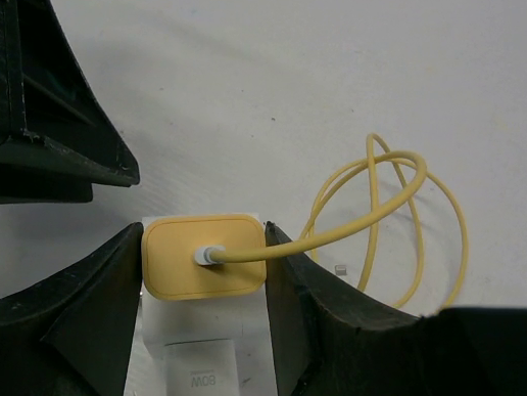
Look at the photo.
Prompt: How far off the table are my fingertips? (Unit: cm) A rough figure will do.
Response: approximately 10 cm

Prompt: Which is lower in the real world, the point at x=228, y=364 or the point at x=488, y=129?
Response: the point at x=488, y=129

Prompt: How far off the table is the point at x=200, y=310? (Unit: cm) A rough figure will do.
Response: approximately 8 cm

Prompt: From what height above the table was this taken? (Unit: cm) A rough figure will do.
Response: approximately 24 cm

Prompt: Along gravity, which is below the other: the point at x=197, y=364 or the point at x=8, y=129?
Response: the point at x=197, y=364

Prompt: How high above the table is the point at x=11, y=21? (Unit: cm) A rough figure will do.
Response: approximately 14 cm

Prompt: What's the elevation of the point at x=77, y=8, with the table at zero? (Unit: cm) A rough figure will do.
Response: approximately 0 cm

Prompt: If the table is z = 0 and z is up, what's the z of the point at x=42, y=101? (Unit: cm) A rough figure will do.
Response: approximately 11 cm

